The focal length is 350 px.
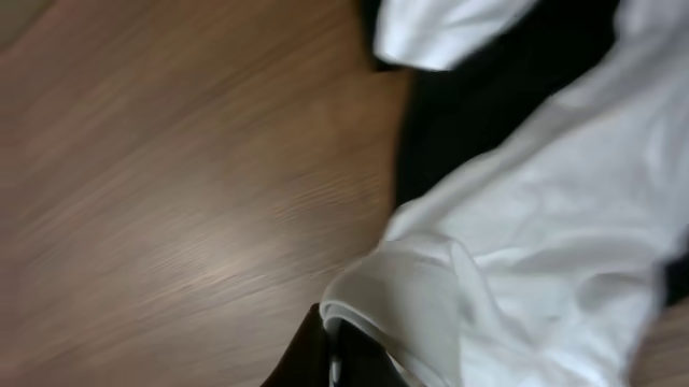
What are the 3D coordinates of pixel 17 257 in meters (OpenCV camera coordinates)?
(-0.374, 0.075, 0.400)

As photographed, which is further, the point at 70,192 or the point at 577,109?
the point at 70,192

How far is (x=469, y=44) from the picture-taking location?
205 mm

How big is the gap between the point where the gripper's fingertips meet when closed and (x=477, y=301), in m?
0.14

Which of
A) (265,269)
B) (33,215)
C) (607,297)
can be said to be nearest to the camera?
(607,297)

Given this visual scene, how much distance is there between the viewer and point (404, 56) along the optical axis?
0.21m

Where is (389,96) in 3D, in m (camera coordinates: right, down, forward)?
(0.035, -0.070, 0.253)

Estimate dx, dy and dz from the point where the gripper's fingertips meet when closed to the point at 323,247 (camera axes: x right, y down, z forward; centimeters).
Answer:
(-1.3, 0.7, 16.8)

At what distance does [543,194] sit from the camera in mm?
203

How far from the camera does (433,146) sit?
23.6 centimetres

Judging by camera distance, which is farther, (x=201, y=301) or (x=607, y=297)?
(x=201, y=301)

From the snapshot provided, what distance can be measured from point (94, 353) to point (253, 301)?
0.20 m

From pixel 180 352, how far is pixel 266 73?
253 millimetres

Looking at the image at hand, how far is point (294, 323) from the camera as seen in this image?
0.877ft

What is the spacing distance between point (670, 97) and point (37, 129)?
0.57 m

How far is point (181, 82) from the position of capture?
32.7cm

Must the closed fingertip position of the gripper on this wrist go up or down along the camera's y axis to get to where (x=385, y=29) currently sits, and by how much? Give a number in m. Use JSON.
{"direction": "up", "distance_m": 0.130}

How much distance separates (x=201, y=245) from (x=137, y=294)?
90 millimetres

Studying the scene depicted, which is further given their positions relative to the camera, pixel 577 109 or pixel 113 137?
pixel 113 137

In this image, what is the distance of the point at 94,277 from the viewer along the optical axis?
1.150 feet

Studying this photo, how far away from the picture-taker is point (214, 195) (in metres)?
0.30

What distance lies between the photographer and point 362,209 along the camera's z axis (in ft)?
0.83

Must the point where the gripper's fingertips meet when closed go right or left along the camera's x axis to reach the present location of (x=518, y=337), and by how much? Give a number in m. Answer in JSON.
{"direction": "right", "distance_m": 0.105}

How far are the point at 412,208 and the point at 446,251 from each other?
0.118ft

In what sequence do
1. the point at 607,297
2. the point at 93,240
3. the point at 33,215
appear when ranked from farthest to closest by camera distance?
the point at 33,215
the point at 93,240
the point at 607,297

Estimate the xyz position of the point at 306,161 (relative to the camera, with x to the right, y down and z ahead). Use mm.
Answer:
(-27, -24, 273)

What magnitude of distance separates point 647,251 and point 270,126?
260 mm
